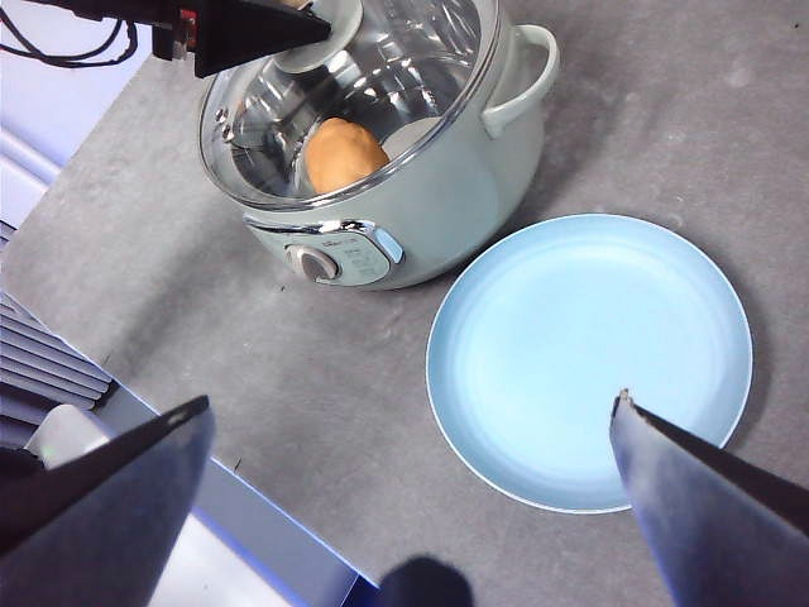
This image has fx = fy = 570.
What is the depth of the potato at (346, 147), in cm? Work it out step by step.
Physical size ~ 5.9 cm
Edge pixels: (305, 170), (372, 134)
Apparent size = sqrt((372 - 305)**2 + (170 - 134)**2) = 76 px
Distance from the camera = focal length * physical size / apparent size = 570 * 5.9 / 76 = 44.2 cm
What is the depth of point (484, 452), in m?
0.38
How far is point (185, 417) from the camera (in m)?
0.11
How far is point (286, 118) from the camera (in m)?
0.50
